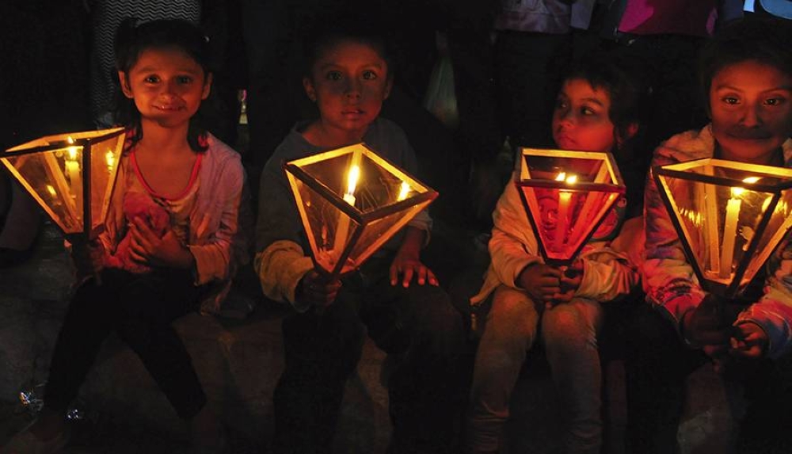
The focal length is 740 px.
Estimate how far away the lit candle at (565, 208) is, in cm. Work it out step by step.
Edges: (568, 174), (564, 245)
True span ~ 22.1 cm
Span in the image = sqrt((568 - 564)**2 + (245 - 174)**2) = 71 px
Depth = focal length * true span / span in the image = 740 * 22.1 / 71 = 230.3 cm
